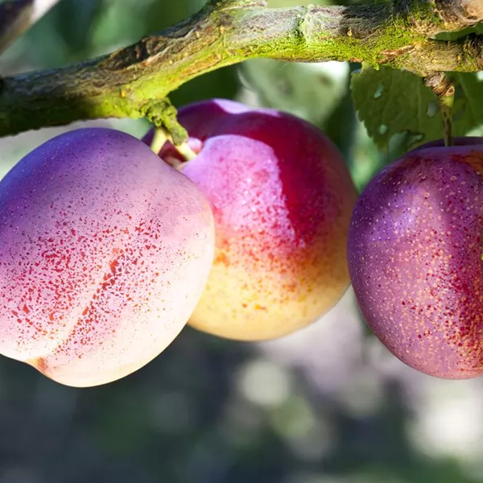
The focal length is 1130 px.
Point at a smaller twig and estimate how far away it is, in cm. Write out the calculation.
Pixel: (443, 101)
Edge pixels: (438, 72), (451, 145)
Apparent size = √((451 - 438)² + (145 - 72)²) = 74 px
True size ≈ 1.4 cm
Depth = focal length × true size / apparent size = 1130 × 1.4 / 74 = 21.4 cm
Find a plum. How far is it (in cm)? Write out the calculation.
Pixel: (90, 258)
Edge pixels: (18, 357), (158, 157)
Apparent size = √((158 - 18)² + (357 - 157)²) = 244 px
True size ≈ 4.7 cm
Depth = focal length × true size / apparent size = 1130 × 4.7 / 244 = 21.8 cm
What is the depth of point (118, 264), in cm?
21.4
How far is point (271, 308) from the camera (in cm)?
25.0
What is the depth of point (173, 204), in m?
0.221
